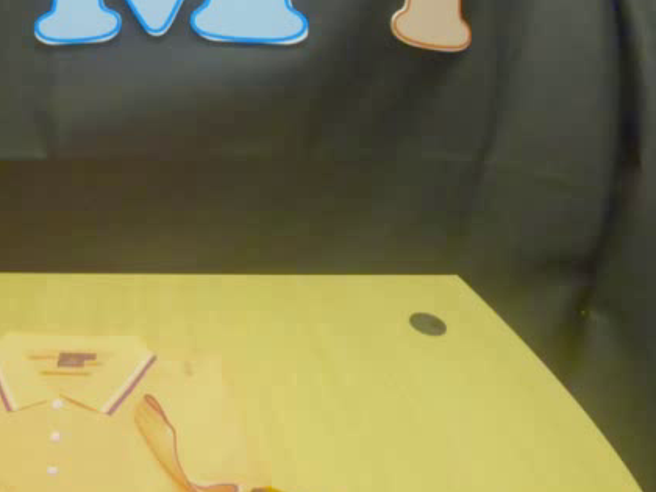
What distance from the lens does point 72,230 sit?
61.3 cm

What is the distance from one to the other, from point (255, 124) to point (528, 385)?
51.6 centimetres

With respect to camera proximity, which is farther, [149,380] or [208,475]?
[149,380]

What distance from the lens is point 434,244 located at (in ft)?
2.682

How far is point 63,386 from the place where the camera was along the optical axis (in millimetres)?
407

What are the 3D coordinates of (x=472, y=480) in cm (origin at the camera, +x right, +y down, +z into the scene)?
(16.2, 23.8, 42.2)

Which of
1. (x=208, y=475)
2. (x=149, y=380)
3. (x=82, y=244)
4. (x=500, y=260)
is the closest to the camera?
(x=208, y=475)

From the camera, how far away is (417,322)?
67.5cm

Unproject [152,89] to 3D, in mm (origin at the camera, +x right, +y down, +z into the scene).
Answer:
(-207, -230, 581)

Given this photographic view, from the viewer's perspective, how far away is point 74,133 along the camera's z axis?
565 mm

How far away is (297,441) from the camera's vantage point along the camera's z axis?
1.413 feet

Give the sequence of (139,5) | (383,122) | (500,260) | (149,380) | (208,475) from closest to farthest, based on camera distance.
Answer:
(208,475)
(149,380)
(139,5)
(383,122)
(500,260)

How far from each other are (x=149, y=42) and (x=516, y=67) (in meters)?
0.563

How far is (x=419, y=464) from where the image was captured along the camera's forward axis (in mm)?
432

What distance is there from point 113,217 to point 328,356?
0.352 metres

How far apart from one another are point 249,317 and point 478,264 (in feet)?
1.480

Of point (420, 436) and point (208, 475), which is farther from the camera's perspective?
point (420, 436)

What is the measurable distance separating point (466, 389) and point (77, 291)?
1.671ft

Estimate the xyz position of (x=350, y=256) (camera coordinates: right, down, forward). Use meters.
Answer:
(0.036, 0.018, 0.776)

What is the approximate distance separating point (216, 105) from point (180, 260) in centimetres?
25.2

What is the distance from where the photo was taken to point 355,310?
2.215 ft

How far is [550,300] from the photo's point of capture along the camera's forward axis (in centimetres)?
87.3

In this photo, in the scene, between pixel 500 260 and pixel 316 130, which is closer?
pixel 316 130
